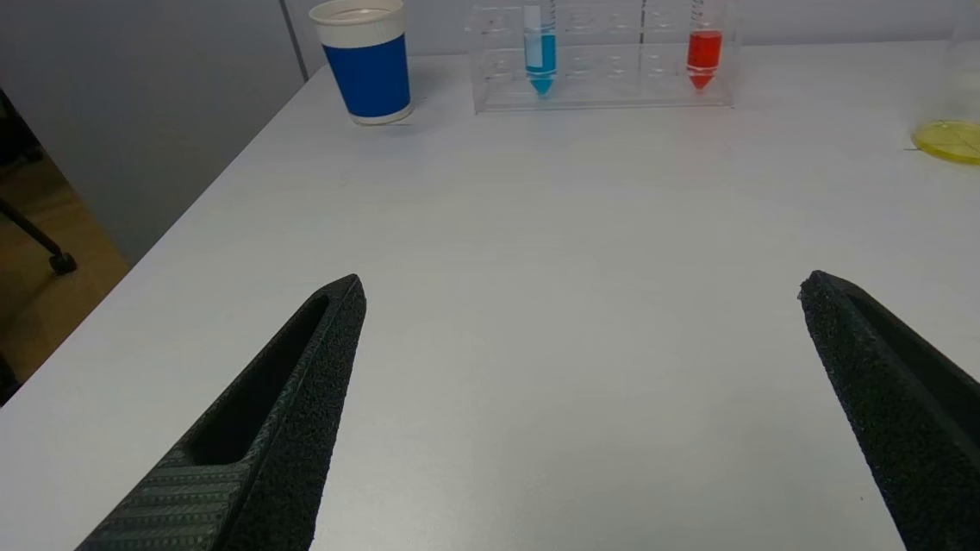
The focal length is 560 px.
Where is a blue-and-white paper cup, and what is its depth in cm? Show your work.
Pixel: (373, 74)
Endpoints: (330, 64), (406, 58)
Size in the image = √((406 - 330)² + (64 - 58)²) = 76 px
Actual size ≈ 6.4 cm
Distance = focal length · actual size / size in the image = 560 · 6.4 / 76 = 47.2 cm
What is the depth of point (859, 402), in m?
0.10
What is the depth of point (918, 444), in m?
0.08
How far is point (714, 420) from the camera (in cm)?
25.7
